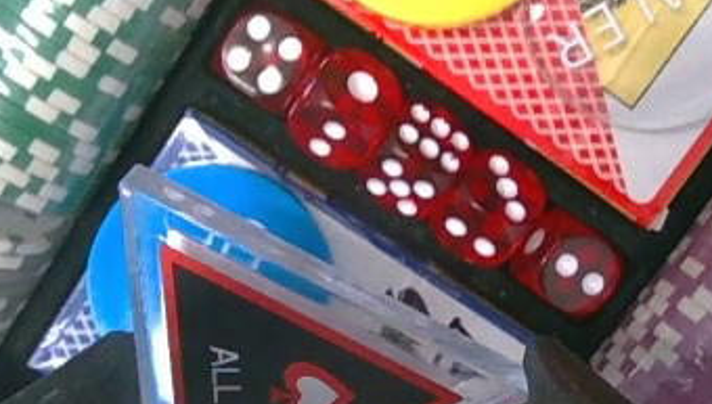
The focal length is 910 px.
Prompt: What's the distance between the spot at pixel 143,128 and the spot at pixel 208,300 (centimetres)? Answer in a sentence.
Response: Measured point to point, the spot at pixel 143,128 and the spot at pixel 208,300 are 5.8 centimetres apart.

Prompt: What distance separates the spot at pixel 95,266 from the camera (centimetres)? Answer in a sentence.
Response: From the viewpoint of this photo, the spot at pixel 95,266 is 18.1 centimetres away.

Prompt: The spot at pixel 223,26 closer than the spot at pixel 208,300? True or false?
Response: False

